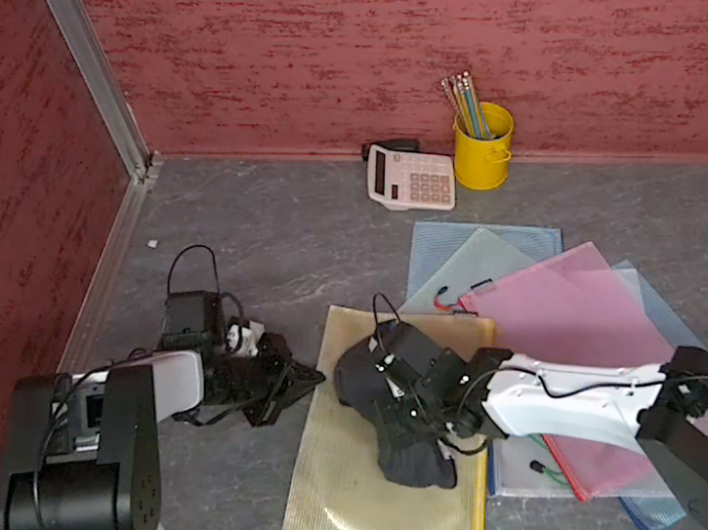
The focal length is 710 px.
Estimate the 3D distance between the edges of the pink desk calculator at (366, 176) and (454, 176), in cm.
15.0
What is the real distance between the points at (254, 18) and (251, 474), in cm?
63.9
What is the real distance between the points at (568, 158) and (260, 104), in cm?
54.3
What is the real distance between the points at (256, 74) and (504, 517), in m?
0.748
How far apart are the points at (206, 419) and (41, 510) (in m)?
0.347
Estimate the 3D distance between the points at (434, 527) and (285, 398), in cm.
23.7
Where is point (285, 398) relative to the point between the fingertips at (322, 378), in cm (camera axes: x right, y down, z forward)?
-3.2, 0.9, -7.6
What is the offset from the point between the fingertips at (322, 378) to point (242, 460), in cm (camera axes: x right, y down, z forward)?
-9.3, 9.4, -4.7
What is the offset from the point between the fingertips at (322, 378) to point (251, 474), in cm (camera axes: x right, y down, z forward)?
-7.9, 10.9, -5.8
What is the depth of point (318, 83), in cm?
113.5
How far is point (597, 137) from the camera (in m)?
1.223
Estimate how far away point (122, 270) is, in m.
1.098
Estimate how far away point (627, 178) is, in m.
1.221
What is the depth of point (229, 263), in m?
1.093
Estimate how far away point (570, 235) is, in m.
1.136
